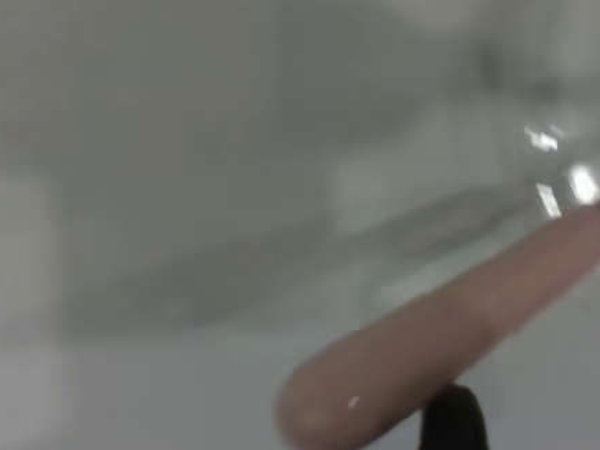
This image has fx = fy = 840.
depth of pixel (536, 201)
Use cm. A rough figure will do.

16 cm

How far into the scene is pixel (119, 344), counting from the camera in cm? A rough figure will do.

15 cm

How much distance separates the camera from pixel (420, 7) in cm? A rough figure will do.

16 cm

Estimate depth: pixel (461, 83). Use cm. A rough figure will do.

16 cm

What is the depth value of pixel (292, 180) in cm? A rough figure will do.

16 cm

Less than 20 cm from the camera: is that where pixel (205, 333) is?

yes

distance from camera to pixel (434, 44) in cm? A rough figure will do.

16 cm

